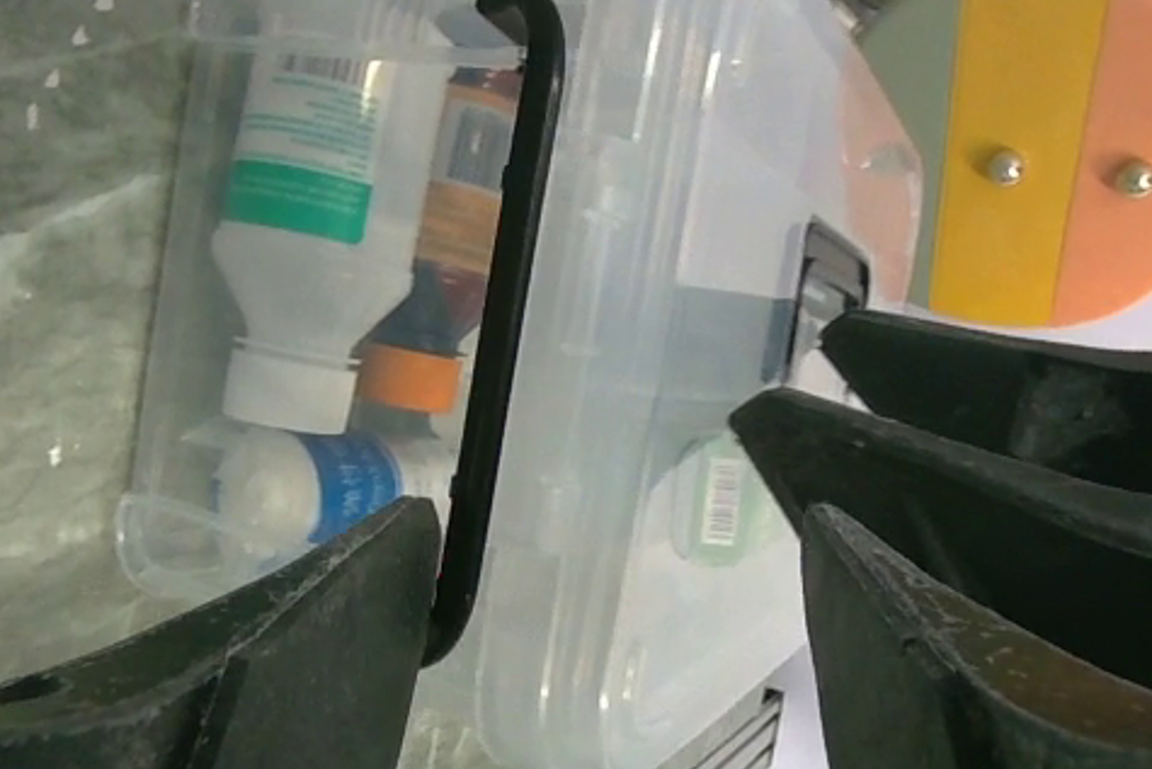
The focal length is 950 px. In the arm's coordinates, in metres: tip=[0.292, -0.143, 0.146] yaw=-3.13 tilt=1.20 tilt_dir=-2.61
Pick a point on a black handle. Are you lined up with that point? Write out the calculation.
Black handle: at (537, 10)
Spot straight below the gripper: (583, 506)
Error right in the image ~ 0.018 m, ignoring height (the point only appears left of the landing spot because of the viewpoint)
Error up in the image ~ 0.075 m
Image right, in the arm's axes = (cos(yaw), sin(yaw)) = (cos(-3.13), sin(-3.13)) = (-1.000, -0.012)
Image up, in the arm's axes = (-sin(yaw), cos(yaw)) = (0.012, -1.000)
Move = error right * image right + error up * image up = 0.018 * (-1.000, -0.012) + 0.075 * (0.012, -1.000) = (-0.017, -0.075) m
Goal = tip + move = (0.292, -0.143) + (-0.017, -0.075) = (0.275, -0.218) m
Distance to move = sqrt((-0.017)**2 + (-0.075)**2) = 0.077 m
Lined up (within 0.02 m)? 0.077 >= 0.02, so no
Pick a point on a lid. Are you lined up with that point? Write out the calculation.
Lid: at (272, 391)
Spot straight below the gripper: (583, 506)
Error right in the image ~ 0.028 m, ignoring height (the point only appears left of the landing spot because of the viewpoint)
Error up in the image ~ -0.006 m, ignoring height (the point only appears above the landing spot because of the viewpoint)
Image right, in the arm's axes = (cos(yaw), sin(yaw)) = (cos(-3.13), sin(-3.13)) = (-1.000, -0.012)
Image up, in the arm's axes = (-sin(yaw), cos(yaw)) = (0.012, -1.000)
Move = error right * image right + error up * image up = 0.028 * (-1.000, -0.012) + (-0.006) * (0.012, -1.000) = (-0.028, 0.006) m
Goal = tip + move = (0.292, -0.143) + (-0.028, 0.006) = (0.264, -0.137) m
Distance to move = sqrt((-0.028)**2 + 0.006**2) = 0.029 m
Lined up (within 0.02 m)? 0.029 >= 0.02, so no
